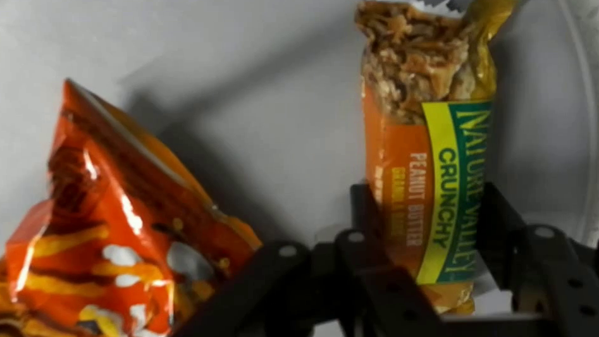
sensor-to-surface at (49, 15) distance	6 in
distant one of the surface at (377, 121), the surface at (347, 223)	the surface at (347, 223)
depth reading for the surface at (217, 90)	6 in
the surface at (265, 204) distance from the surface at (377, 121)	2 in
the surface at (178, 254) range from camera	6 in
